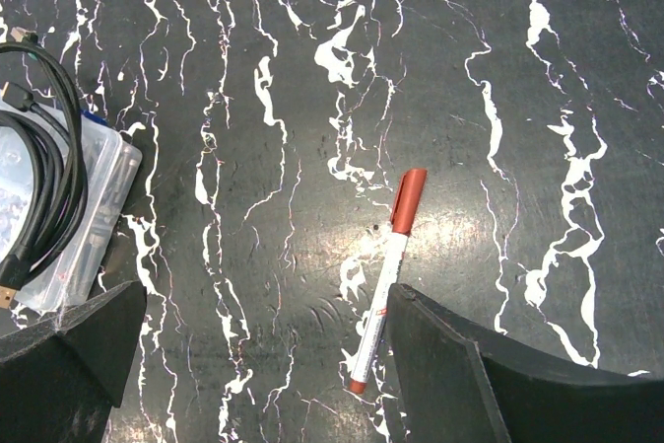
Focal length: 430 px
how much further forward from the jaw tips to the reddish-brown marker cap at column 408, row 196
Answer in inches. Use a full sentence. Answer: The approach-axis offset between the TCP and the reddish-brown marker cap at column 408, row 196 is 4.2 in.
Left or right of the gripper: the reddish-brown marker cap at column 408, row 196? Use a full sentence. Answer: The side of the gripper that the reddish-brown marker cap at column 408, row 196 is on is the right.
